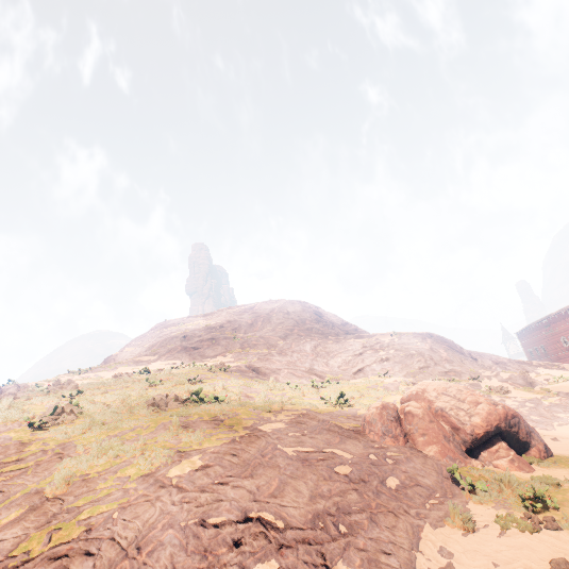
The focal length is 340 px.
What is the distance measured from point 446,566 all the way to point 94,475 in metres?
6.50

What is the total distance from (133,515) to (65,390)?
975cm

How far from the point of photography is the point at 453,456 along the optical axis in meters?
9.08

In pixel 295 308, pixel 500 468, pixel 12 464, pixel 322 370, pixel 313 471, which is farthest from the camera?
pixel 295 308

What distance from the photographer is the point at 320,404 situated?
1341 cm

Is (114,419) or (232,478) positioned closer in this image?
(232,478)

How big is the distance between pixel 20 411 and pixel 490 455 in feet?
46.1

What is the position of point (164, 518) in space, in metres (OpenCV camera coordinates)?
(-1.90, 3.78, 5.64)

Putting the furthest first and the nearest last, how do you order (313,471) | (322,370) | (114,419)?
(322,370)
(114,419)
(313,471)

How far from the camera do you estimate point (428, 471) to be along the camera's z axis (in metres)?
8.24

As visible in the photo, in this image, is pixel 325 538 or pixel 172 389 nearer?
pixel 325 538

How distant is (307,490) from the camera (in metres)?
6.67

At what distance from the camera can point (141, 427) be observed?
9.11 meters

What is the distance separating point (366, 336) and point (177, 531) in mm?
37572

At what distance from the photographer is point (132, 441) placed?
8.38 metres

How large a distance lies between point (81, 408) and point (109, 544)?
7209mm

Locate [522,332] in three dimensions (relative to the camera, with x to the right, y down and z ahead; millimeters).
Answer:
(47659, 9924, 64889)

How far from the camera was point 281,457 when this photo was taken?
25.4ft

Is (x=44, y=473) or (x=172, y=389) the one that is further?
(x=172, y=389)

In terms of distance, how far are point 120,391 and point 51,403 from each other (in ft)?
7.55

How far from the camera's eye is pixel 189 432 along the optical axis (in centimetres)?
846

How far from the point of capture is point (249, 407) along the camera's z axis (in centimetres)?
1117

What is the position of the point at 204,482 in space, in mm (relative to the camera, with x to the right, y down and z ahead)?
(-1475, 3762, 6562)
